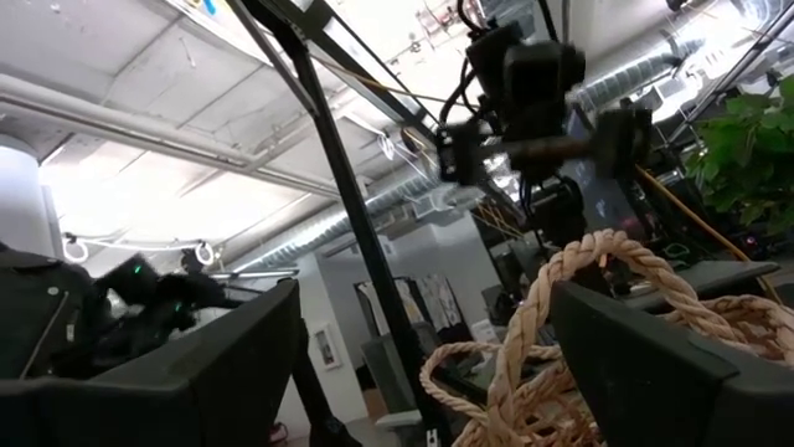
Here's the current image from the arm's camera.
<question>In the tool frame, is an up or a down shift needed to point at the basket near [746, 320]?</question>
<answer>down</answer>
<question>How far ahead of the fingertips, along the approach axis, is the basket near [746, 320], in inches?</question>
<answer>4.9 inches</answer>
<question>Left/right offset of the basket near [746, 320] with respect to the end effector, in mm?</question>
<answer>218 millimetres right</answer>
